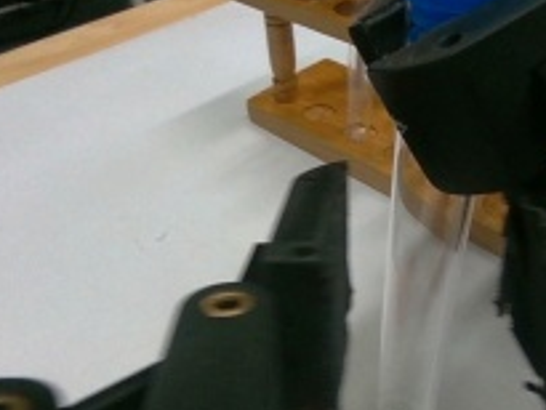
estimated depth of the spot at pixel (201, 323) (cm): 7.1
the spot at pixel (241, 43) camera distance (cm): 43.4
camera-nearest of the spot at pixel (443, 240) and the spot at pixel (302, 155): spot at pixel (443, 240)
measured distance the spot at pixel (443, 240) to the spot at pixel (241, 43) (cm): 35.8
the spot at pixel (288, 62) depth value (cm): 32.3
